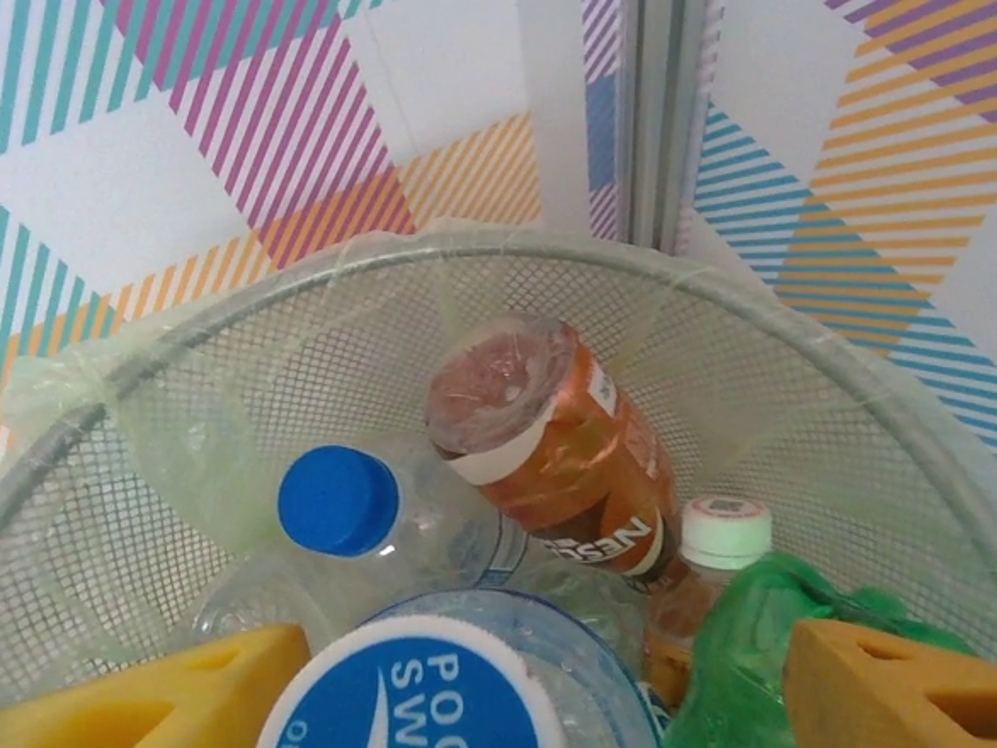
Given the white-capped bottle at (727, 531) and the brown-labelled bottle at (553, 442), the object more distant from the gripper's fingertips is the white-capped bottle.
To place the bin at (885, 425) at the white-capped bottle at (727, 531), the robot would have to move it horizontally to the left in the image.
